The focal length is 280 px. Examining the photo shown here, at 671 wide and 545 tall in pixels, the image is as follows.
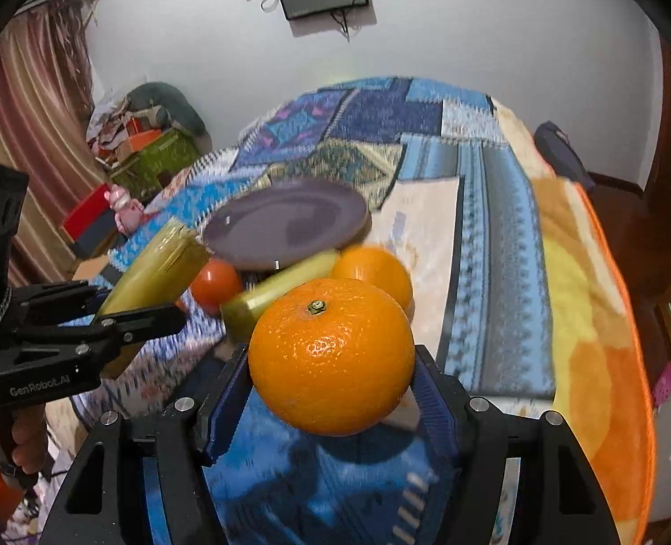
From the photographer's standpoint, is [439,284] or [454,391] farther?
[439,284]

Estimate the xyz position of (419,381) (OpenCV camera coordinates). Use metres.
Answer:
(0.031, 0.039, 0.091)

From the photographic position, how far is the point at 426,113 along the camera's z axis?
444 mm

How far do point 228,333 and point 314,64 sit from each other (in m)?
1.43

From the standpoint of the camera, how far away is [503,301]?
0.18 m

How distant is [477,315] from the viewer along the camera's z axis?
185mm

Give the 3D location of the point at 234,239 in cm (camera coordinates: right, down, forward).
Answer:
(-11.7, -3.8, 30.4)

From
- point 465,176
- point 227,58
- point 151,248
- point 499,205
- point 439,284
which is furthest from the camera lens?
point 227,58

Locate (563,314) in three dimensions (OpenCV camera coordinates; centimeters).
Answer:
(18.0, 3.1, 16.0)

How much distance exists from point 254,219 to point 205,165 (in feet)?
2.55

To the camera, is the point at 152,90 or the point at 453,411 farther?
the point at 152,90

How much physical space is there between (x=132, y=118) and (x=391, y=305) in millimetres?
1777

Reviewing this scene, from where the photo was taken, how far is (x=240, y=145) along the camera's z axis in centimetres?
54.8

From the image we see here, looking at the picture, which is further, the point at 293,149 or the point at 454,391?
the point at 293,149

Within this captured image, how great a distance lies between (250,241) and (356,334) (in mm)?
242

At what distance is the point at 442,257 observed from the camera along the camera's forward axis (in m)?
0.23

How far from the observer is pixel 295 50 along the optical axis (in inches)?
41.30

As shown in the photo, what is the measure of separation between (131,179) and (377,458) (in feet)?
5.82

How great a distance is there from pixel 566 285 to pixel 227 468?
28.8 cm

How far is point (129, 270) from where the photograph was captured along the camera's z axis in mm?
128

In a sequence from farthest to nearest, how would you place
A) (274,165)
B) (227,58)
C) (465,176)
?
1. (227,58)
2. (274,165)
3. (465,176)

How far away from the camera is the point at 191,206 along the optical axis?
433mm

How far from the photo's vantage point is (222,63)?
3.625 ft
